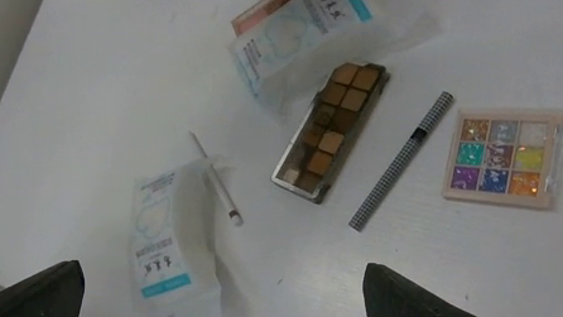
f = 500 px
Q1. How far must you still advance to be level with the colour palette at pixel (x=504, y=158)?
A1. 177 millimetres

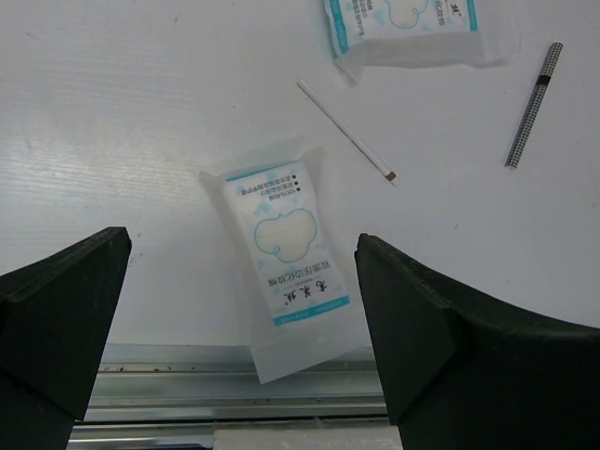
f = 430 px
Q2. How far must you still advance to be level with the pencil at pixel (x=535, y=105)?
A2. 235 millimetres

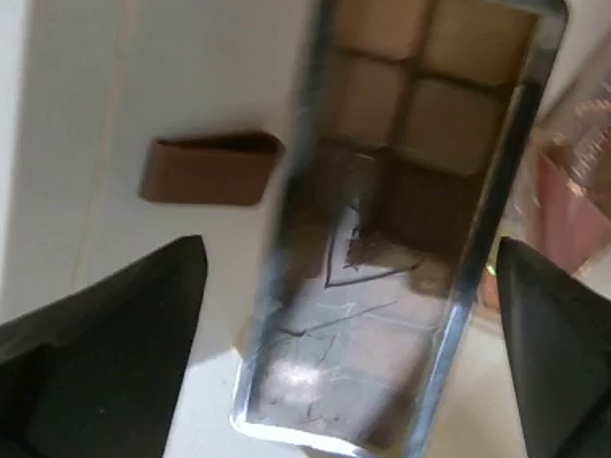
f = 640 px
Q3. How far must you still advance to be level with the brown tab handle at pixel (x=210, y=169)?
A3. 29 millimetres

